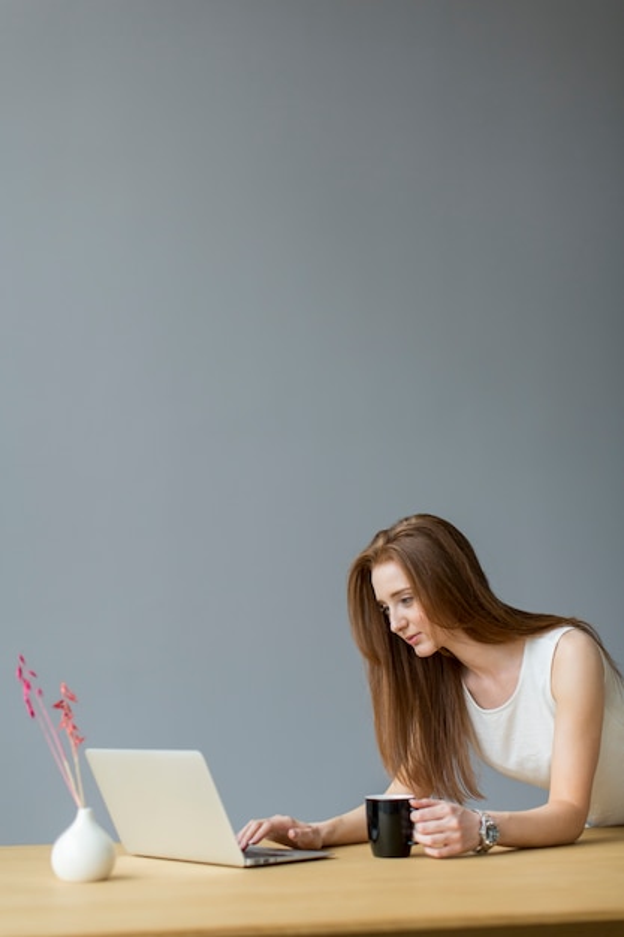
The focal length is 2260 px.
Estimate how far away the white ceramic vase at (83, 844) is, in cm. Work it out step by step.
Edge pixels: (82, 807), (82, 882)
Actual span ~ 11.3 cm
Span in pixels = 882 - 807 = 75 px
Depth = focal length * actual span / span in pixels = 2260 * 11.3 / 75 = 340.5 cm
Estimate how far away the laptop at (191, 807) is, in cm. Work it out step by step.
Edge pixels: (85, 751), (328, 857)
Actual span ~ 41.5 cm
Span in pixels = sqrt((328 - 85)**2 + (857 - 751)**2) = 265 px
Depth = focal length * actual span / span in pixels = 2260 * 41.5 / 265 = 353.9 cm
